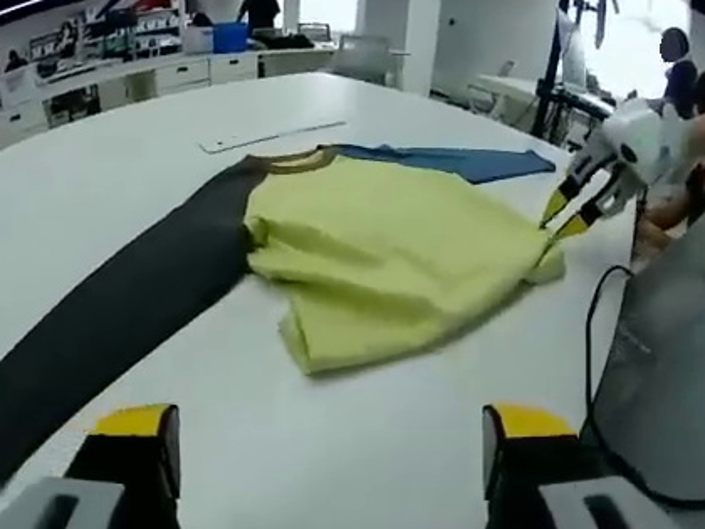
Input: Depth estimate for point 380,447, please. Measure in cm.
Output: The camera is 18.5 cm from point 380,447.
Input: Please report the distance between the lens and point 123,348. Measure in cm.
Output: Depth: 21.2 cm.
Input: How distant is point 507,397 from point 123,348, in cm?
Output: Approximately 27.4 cm.
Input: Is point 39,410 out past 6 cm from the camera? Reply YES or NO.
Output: YES.
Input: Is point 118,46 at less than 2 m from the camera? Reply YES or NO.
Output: NO.
